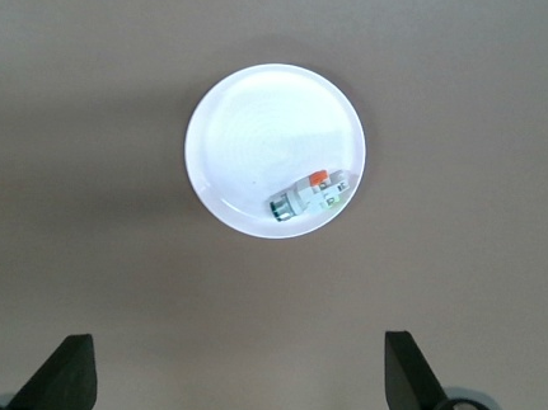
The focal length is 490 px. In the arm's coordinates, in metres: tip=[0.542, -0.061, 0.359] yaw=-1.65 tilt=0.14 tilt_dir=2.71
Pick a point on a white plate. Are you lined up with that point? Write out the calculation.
White plate: pixel (274, 123)
Spot straight below the gripper: (275, 134)
Error right in the image ≈ -0.002 m
Error up in the image ≈ 0.011 m
Image right, in the arm's axes = (cos(yaw), sin(yaw)) = (cos(-1.65), sin(-1.65)) = (-0.079, -0.997)
Image up, in the arm's axes = (-sin(yaw), cos(yaw)) = (0.997, -0.079)
Move = error right · image right + error up · image up = -0.002 · (-0.079, -0.997) + 0.011 · (0.997, -0.079) = (0.011, 0.001) m
Target = tip + move = (0.542, -0.061) + (0.011, 0.001) = (0.553, -0.060) m
Distance to move = √(0.011² + 0.001²) = 0.011 m
Lined up (within 0.02 m)? 0.011 < 0.02, so yes
